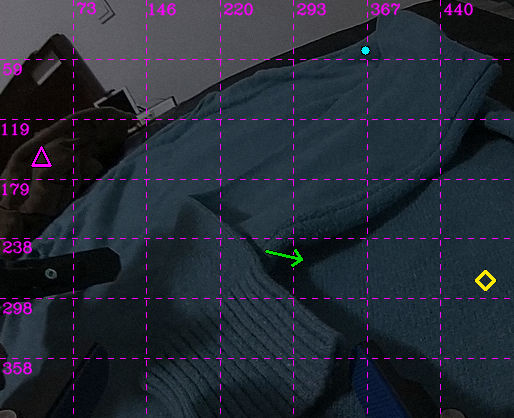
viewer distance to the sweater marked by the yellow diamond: 117 millimeters
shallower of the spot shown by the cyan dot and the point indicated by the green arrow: The point indicated by the green arrow
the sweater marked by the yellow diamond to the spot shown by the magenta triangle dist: 568 millimeters
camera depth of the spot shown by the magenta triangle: 482 millimeters
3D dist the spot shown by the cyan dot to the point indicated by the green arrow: 273 millimeters
